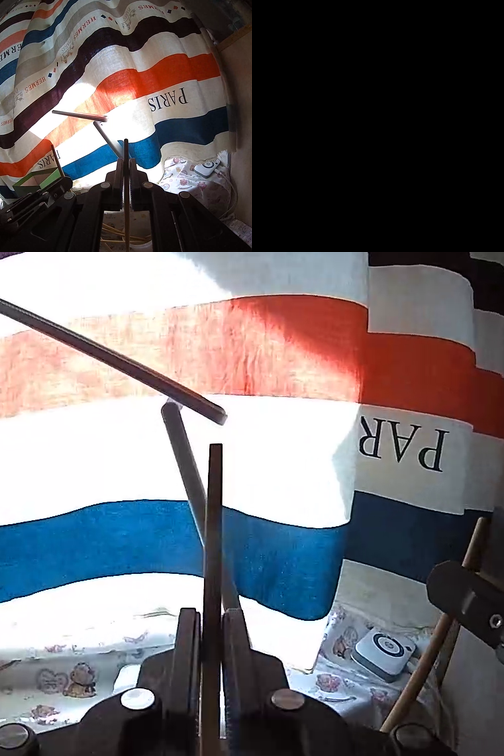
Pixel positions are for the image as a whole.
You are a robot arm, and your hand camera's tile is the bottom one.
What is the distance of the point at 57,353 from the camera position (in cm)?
24.6

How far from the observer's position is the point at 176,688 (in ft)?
0.26

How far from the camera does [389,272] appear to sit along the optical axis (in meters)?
0.30

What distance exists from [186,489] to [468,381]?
25.4cm

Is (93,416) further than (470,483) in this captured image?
No

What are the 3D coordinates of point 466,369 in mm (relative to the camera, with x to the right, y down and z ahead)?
(186, -114, 301)

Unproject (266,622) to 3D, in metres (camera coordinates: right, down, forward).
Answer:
(0.011, 0.084, 0.281)

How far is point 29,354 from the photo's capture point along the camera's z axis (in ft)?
0.80

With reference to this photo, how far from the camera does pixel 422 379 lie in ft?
1.00

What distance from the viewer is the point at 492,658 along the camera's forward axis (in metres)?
0.37

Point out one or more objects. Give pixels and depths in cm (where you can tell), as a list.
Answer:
- pale wooden chopstick (213, 537)
- thin desk lamp (88, 351): 22.6 cm
- printed tablecloth (48, 669): 29.1 cm

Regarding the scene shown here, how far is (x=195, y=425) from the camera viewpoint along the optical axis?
25.2 centimetres

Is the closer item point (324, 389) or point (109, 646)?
point (324, 389)

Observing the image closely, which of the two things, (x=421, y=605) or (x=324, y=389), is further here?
(x=421, y=605)

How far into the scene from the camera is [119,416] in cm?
27.3

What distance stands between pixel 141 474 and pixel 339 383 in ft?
0.51

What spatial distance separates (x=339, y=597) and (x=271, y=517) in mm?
161

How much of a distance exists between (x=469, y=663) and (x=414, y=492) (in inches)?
9.06
